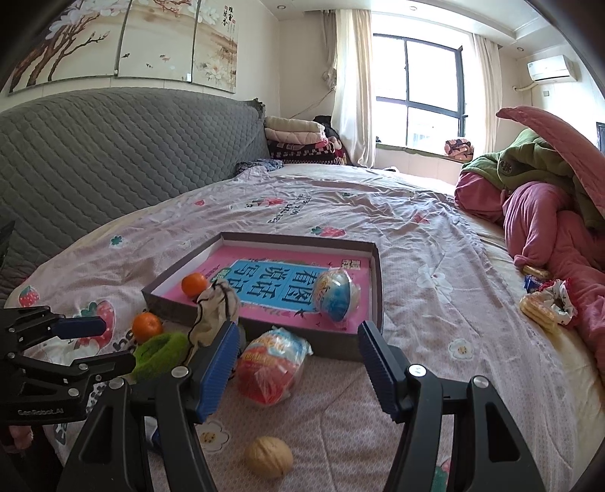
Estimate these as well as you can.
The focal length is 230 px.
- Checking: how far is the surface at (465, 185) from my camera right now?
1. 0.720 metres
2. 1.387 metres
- 1
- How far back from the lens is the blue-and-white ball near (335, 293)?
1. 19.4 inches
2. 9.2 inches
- 2
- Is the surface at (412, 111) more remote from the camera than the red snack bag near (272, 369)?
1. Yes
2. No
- 1
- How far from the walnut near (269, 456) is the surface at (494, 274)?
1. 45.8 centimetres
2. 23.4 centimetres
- 1
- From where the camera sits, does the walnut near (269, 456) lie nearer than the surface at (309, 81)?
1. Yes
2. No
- 1
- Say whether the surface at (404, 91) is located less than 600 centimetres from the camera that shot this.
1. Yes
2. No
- 1
